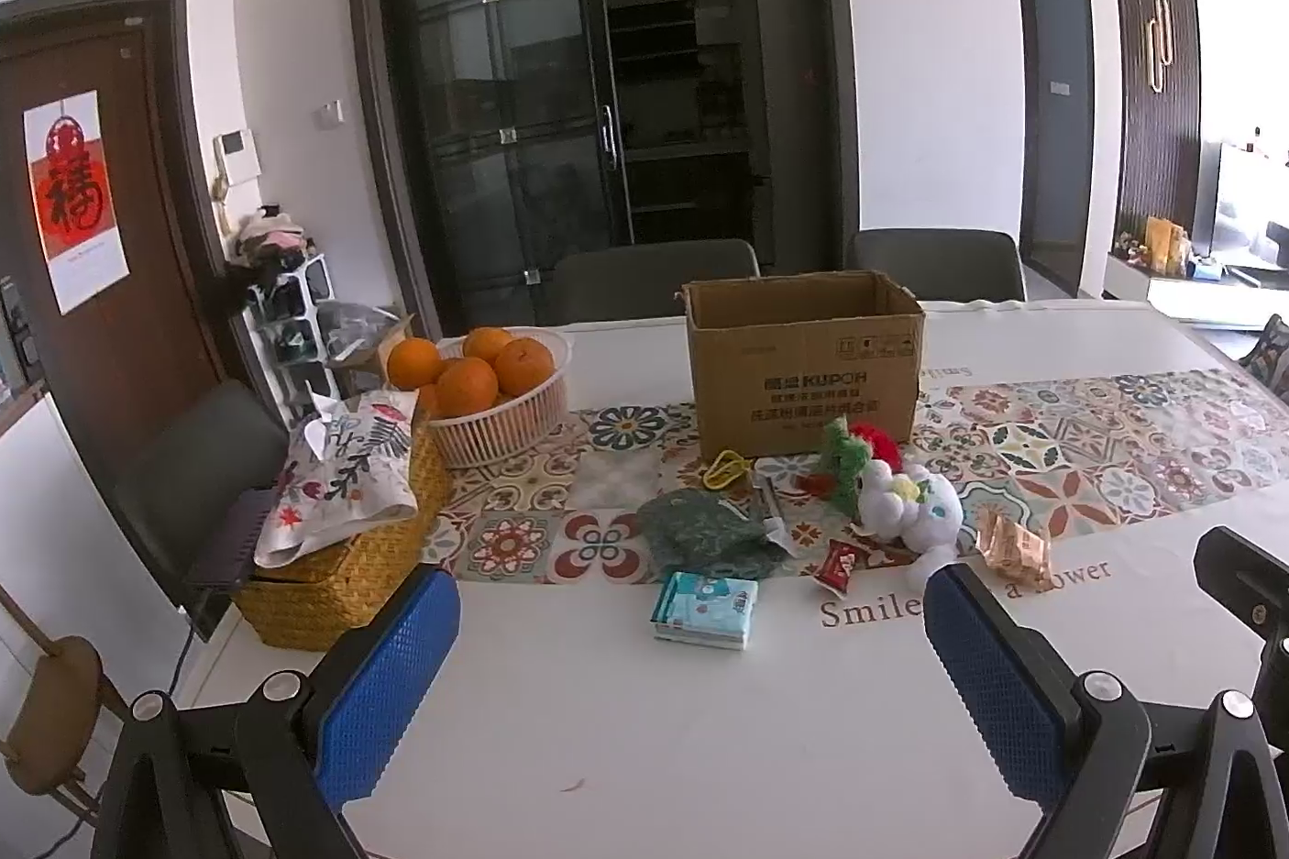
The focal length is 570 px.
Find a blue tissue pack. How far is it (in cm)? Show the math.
Position in the image: (699, 610)
Edges: (656, 602), (751, 615)
Apparent size = √((751 − 656)² + (615 − 602)²) = 96 px
Actual size ≈ 7.1 cm
Depth = focal length × actual size / apparent size = 570 × 7.1 / 96 = 42.2 cm
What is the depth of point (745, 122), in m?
1.746
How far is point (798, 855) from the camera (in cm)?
24.9
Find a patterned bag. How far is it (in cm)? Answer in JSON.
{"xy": [338, 490], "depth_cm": 36.6}
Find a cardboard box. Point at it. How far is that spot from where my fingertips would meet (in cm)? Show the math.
Where the fingertips would meet: pixel (690, 555), depth ≈ 13.1 cm
Cardboard box: pixel (781, 353), depth ≈ 52.0 cm
Ahead = object depth − fingertip depth = 52.0 − 13.1 = 38.9 cm
Right of the fingertips ≈ 8.4 cm
Down from the fingertips ≈ -8.6 cm
Straight-line distance = √(ahead² + right² + down²) = √(38.9² + 8.4² + (-8.6)²) = 40.7 cm
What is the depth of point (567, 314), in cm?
97.1
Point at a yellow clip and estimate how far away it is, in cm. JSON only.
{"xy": [731, 465], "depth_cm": 54.7}
